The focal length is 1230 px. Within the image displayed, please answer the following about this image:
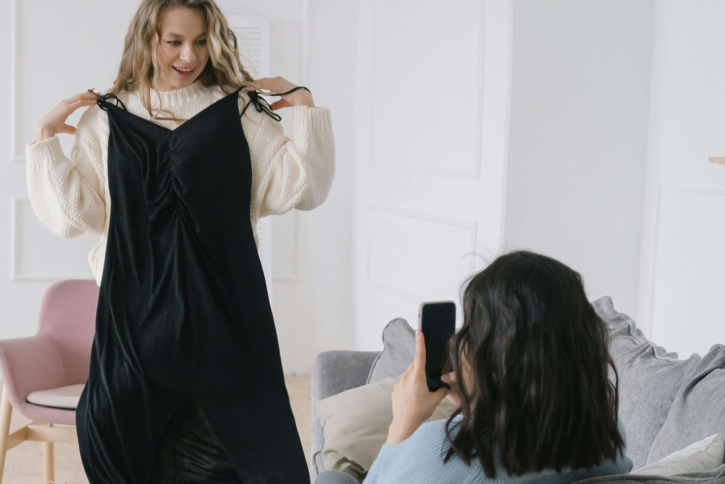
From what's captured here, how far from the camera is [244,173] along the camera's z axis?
2.51 meters

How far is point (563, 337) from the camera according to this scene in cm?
151

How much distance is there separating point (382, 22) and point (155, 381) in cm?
344

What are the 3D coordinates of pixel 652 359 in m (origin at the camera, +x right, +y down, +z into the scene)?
(0.57, 0.23, 2.46)

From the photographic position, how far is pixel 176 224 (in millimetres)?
2445

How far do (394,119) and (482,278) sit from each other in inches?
156

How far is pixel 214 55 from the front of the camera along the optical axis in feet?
8.25

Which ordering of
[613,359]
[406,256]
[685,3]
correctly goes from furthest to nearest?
[406,256]
[685,3]
[613,359]

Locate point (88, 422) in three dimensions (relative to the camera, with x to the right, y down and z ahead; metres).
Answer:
(-0.57, 0.37, 2.48)

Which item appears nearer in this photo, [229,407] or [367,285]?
[229,407]

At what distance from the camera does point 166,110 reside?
2.51m

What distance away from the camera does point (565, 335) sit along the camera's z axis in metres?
1.51

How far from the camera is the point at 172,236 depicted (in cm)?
245

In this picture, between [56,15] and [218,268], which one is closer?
[218,268]

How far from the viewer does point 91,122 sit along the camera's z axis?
2537 millimetres

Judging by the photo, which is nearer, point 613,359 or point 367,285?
point 613,359

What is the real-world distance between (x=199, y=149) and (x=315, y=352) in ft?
11.9

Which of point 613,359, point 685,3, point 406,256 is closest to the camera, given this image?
point 613,359

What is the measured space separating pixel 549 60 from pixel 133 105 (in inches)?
84.5

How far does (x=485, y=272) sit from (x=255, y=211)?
3.63 feet

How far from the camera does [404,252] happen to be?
5.30m

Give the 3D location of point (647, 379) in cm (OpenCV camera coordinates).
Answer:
(54, 27, 238)

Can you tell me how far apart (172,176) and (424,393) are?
37.2 inches
